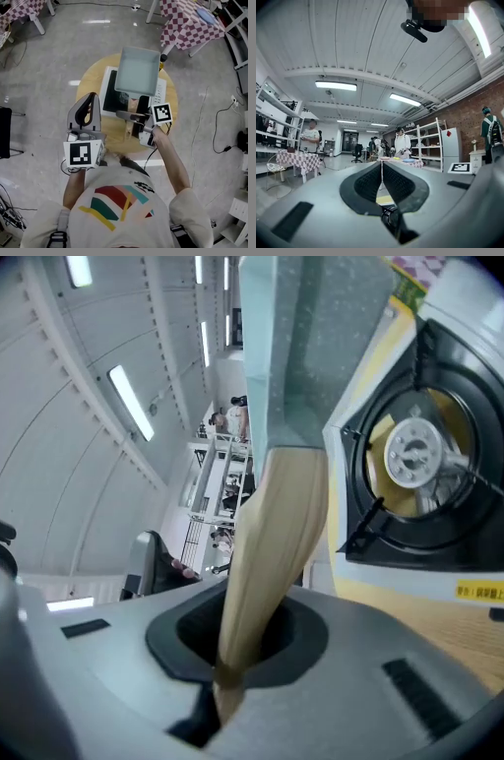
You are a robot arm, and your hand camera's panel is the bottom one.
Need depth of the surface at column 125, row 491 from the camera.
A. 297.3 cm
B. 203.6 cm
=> B
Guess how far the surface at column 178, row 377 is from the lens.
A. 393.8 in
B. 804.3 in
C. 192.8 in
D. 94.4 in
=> D
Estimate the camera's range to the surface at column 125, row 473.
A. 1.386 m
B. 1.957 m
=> B
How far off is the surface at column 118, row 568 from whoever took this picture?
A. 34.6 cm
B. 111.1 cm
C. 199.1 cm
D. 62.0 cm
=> C
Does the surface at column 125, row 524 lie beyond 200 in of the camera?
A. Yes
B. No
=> B
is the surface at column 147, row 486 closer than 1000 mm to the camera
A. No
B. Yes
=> A
